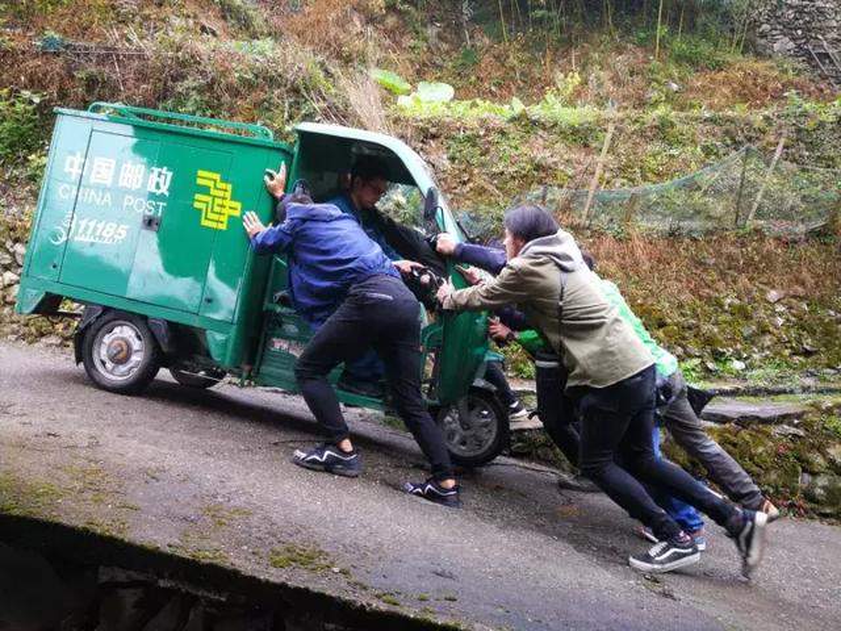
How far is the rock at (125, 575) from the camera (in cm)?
355.3
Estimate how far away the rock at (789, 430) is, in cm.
735.2
